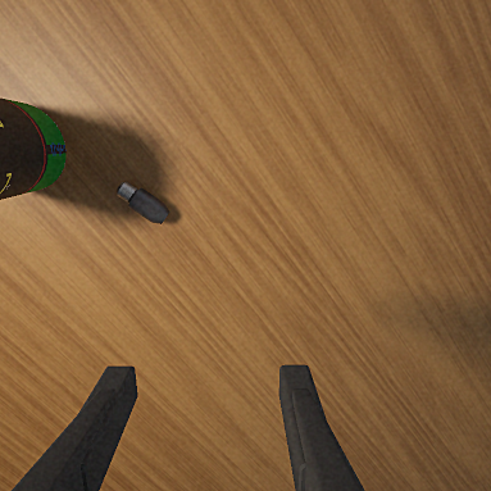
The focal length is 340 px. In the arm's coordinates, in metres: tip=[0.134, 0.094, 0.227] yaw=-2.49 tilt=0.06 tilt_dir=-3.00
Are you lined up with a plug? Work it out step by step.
Plug: pixel (142, 203)
Where the gripper would land: (215, 232)
Error right in the image ~ -0.055 m
Error up in the image ~ 0.029 m
Image right, in the arm's axes = (cos(yaw), sin(yaw)) = (cos(-2.49), sin(-2.49)) = (-0.795, -0.606)
Image up, in the arm's axes = (-sin(yaw), cos(yaw)) = (0.606, -0.795)
Move = error right * image right + error up * image up = -0.055 * (-0.795, -0.606) + 0.029 * (0.606, -0.795) = (0.061, 0.010) m
New position = tip + move = (0.134, 0.094) + (0.061, 0.010) = (0.195, 0.104) m
Distance to move = sqrt(0.061**2 + 0.010**2) = 0.062 m
Lined up (within 0.02 m)? 0.062 >= 0.02, so no
